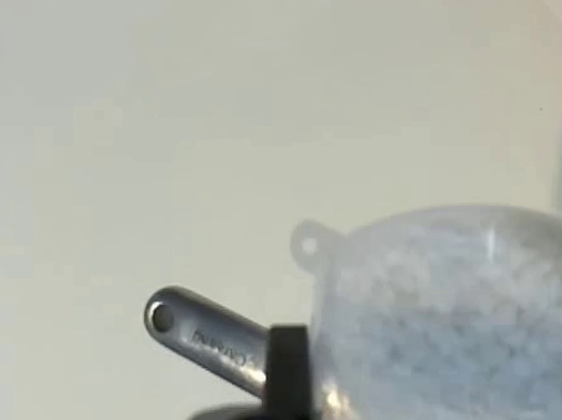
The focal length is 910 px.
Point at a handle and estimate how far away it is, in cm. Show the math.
Position in the image: (217, 338)
Endpoints: (197, 363), (225, 309)
Span in the image = √((225 − 197)² + (363 − 309)²) = 61 px
Physical span ≈ 2.3 cm
Distance from the camera = focal length × physical span ÷ span in the image = 910 × 2.3 ÷ 61 = 34.3 cm
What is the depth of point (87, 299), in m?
0.599
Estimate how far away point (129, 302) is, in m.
0.572
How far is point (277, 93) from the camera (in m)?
0.493
